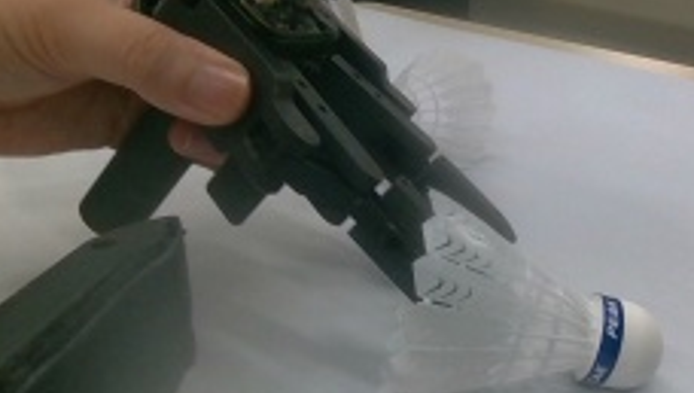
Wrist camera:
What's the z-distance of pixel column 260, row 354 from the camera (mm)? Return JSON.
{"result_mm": 218}
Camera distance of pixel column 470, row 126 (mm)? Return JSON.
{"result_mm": 332}
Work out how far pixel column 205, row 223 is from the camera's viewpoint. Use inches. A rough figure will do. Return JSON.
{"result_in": 12}
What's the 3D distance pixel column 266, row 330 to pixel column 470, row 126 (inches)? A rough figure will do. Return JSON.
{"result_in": 6}
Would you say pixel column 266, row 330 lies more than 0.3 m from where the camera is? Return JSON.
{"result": false}
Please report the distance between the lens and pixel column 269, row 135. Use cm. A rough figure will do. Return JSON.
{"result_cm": 18}
